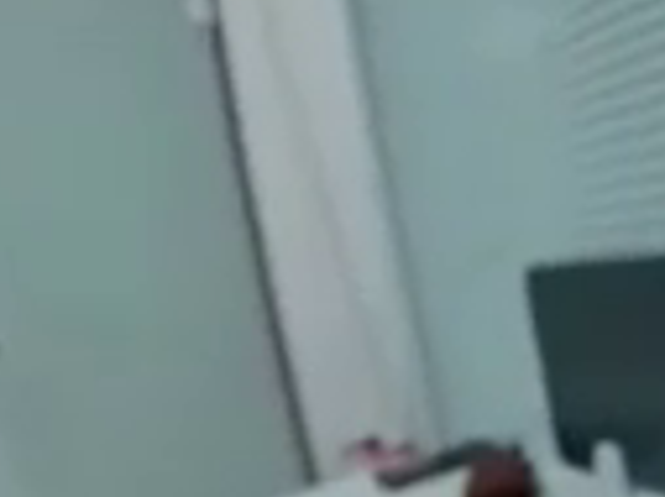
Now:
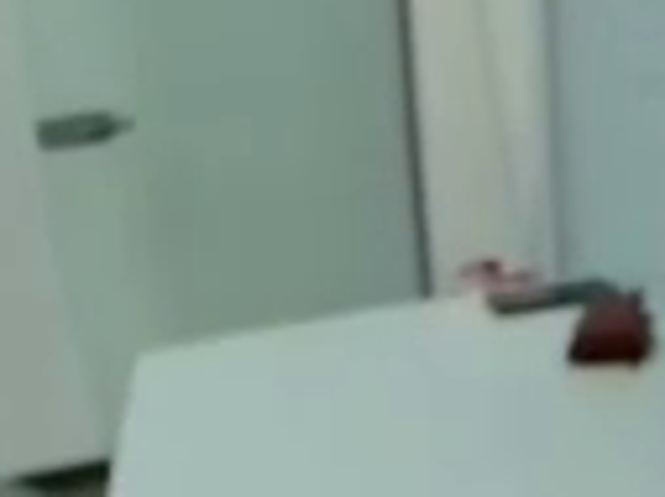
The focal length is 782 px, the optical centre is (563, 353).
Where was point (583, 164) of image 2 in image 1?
[443, 339]
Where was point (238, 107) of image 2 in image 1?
[100, 323]
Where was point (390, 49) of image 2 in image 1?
[242, 247]
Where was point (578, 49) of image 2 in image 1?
[423, 228]
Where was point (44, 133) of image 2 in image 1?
out of view
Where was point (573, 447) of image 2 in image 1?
out of view
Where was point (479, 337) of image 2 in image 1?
out of view
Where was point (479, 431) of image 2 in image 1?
out of view
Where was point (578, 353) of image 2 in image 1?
out of view
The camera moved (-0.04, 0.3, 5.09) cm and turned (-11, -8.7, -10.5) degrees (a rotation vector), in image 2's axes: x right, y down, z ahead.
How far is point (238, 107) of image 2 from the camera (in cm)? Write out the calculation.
Same point in image 1: (100, 323)
Lens distortion: too large to triangulate
Depth by eye: about 178.3 cm
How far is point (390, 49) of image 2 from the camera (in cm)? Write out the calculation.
Same point in image 1: (242, 247)
Lens distortion: too large to triangulate
Depth by eye: about 189.1 cm
